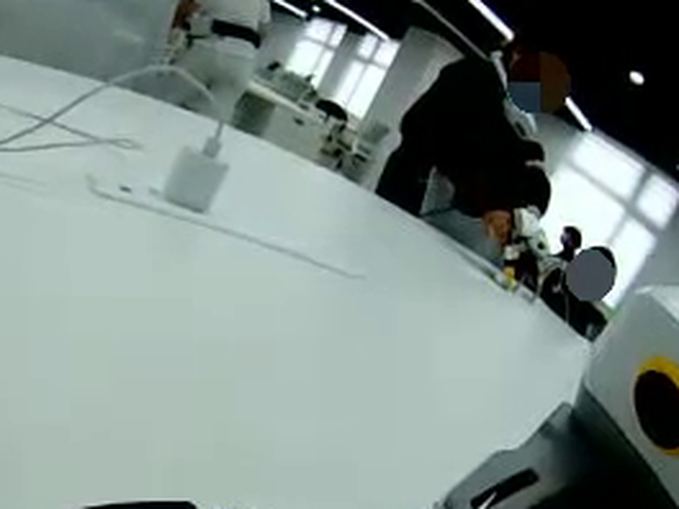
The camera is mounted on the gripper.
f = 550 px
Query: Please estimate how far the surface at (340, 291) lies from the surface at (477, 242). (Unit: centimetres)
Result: Somewhere around 109.6 centimetres.
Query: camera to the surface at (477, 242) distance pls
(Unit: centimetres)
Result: Somewhere near 154.7 centimetres.
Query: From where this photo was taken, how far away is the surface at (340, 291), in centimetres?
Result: It's about 53.0 centimetres away.
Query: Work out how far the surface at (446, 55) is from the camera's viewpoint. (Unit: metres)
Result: The camera is 6.010 metres from the surface at (446, 55).
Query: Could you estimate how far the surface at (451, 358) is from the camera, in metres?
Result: It's roughly 0.564 metres from the lens.
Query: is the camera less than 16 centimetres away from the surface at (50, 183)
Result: No.
